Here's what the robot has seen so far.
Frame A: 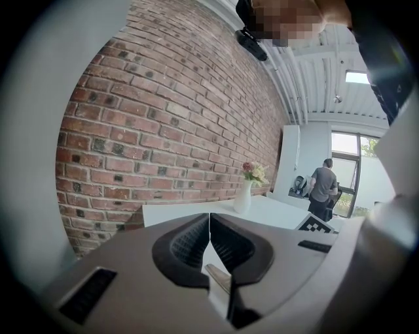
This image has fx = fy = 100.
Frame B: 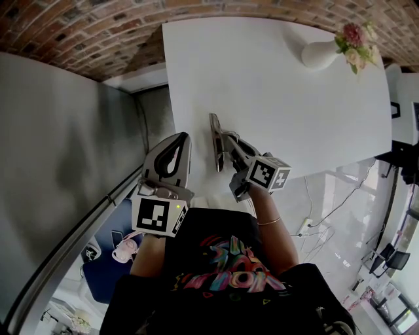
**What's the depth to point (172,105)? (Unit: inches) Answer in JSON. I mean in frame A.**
{"estimate_in": 16.2}

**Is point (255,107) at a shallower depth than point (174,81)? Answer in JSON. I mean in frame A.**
{"estimate": false}

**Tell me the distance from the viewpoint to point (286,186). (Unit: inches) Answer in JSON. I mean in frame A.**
{"estimate_in": 53.5}

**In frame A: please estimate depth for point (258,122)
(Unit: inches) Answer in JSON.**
{"estimate_in": 37.4}

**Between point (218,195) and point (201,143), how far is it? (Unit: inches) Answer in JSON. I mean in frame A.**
{"estimate_in": 15.7}

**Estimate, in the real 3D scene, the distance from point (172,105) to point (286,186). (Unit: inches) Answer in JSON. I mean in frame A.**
{"estimate_in": 71.8}

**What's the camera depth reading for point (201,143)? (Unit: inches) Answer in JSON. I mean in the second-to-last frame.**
{"estimate_in": 21.7}

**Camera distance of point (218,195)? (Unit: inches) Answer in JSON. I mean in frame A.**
{"estimate_in": 28.0}

